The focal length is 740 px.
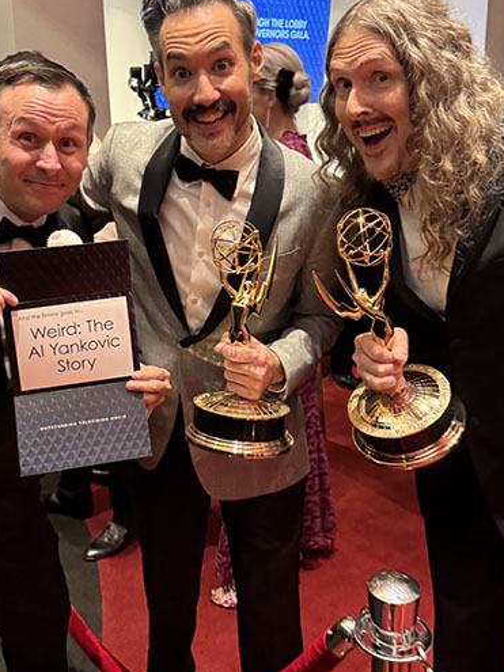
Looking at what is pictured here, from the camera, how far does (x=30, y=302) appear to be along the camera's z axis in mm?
1441

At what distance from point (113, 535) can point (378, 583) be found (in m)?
2.36

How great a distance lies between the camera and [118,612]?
9.81 feet

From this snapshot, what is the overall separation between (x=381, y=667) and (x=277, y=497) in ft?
2.16

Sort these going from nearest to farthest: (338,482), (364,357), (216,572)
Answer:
1. (364,357)
2. (216,572)
3. (338,482)

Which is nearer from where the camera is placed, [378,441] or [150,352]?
[378,441]

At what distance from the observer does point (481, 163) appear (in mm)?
1445

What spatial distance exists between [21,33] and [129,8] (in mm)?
2602

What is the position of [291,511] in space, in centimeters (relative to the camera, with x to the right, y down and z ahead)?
(10, 45, 195)

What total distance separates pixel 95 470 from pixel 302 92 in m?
2.21

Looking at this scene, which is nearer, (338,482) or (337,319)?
(337,319)

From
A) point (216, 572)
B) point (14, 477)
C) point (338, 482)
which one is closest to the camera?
point (14, 477)

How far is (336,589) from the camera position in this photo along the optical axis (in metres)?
3.12

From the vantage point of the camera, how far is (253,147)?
178 centimetres

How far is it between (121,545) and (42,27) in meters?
2.78

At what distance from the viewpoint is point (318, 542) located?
3319mm

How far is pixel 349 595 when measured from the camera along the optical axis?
3077 mm

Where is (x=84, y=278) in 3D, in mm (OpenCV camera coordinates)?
(-339, -116, 1480)

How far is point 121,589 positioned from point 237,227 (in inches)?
79.7

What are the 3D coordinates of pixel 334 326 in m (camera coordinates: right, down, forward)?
(0.20, -0.03, 1.86)

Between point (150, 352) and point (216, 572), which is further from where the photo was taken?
point (216, 572)

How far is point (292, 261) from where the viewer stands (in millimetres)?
1767

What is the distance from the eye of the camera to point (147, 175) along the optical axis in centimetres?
179
